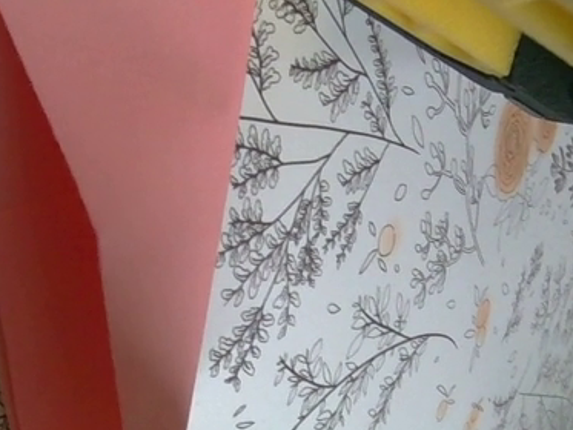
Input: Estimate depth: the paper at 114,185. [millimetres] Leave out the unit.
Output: 90
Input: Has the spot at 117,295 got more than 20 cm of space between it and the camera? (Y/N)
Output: N
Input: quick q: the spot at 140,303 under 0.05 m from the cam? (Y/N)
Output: N
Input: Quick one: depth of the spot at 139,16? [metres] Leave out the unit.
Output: 0.090
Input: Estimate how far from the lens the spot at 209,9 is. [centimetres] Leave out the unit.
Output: 10.2
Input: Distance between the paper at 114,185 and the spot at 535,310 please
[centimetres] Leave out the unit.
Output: 26.3
